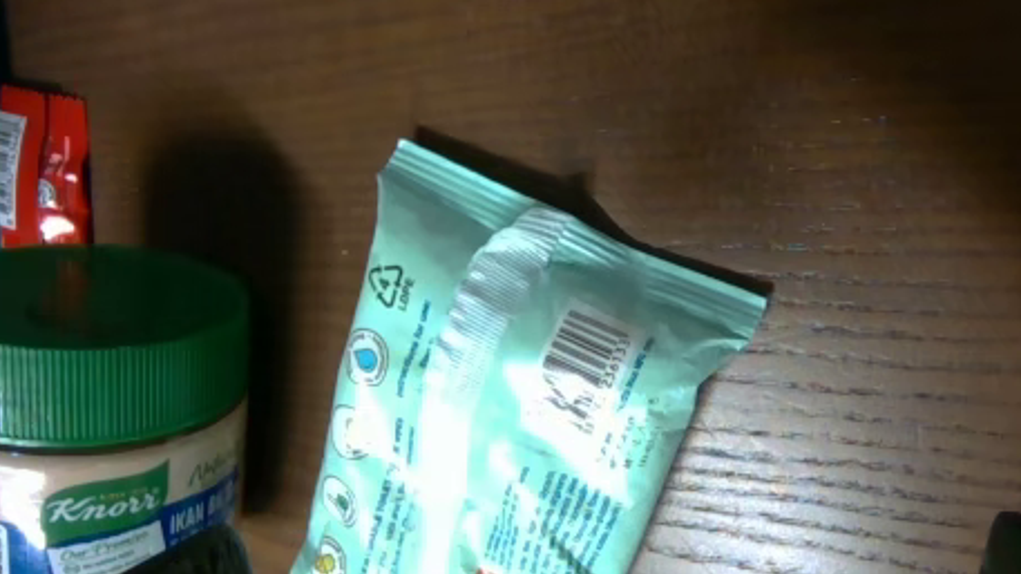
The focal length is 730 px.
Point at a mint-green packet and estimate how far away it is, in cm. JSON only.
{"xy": [537, 345], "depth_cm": 14.2}
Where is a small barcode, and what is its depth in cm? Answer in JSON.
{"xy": [588, 349], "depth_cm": 14.0}
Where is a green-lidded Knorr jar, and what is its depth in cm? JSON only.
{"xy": [77, 342], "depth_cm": 14.6}
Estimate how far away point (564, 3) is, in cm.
14.3
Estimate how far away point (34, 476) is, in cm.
14.9
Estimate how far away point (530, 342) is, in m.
0.14
